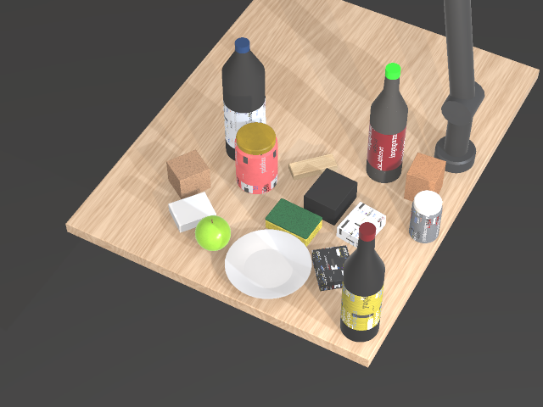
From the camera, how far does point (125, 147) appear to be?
392.7 cm

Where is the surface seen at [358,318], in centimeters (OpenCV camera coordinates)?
(16.2, 21.5, 232.2)

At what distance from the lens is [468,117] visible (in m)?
2.517

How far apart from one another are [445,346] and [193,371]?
0.700 metres

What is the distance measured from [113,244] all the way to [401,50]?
2.775ft

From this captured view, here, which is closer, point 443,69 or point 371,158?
point 371,158

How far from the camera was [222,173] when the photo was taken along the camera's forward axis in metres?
2.661

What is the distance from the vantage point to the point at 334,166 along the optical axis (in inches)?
104.36

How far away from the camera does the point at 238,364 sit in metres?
3.408

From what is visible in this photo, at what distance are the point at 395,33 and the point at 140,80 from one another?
1.385 metres

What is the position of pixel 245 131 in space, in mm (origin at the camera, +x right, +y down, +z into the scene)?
(-53, -147, 2549)

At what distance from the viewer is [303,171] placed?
2638 mm

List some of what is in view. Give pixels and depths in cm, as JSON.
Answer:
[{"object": "sponge", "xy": [293, 220], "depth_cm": 253.5}]

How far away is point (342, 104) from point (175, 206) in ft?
1.561

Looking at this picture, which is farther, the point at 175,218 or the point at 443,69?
the point at 443,69

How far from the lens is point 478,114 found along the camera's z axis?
9.076ft

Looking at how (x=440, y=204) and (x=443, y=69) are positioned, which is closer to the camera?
(x=440, y=204)

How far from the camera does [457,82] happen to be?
2.479 metres
